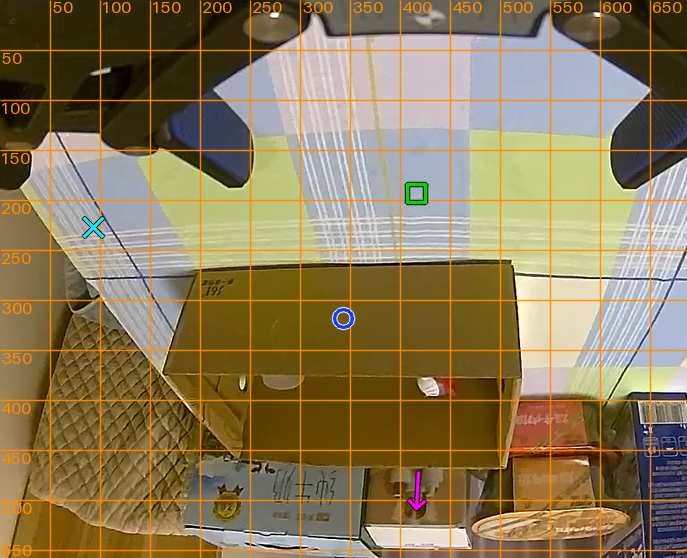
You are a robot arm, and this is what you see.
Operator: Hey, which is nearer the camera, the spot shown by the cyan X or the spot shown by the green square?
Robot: The spot shown by the green square.
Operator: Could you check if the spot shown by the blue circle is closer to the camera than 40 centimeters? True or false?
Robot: False.
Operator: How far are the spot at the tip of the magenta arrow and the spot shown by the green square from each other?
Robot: Approximately 41.6 centimeters.
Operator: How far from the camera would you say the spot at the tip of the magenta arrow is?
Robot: Approximately 65.5 centimeters.
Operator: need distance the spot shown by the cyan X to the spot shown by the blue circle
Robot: Approximately 29.3 centimeters.
